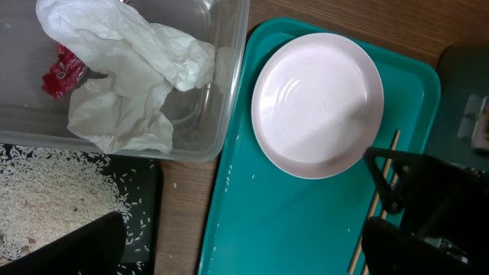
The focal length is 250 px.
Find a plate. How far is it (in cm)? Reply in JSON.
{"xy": [318, 100], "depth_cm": 33.2}
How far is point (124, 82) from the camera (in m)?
0.227
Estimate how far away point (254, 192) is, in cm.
34.0
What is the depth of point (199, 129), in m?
0.300
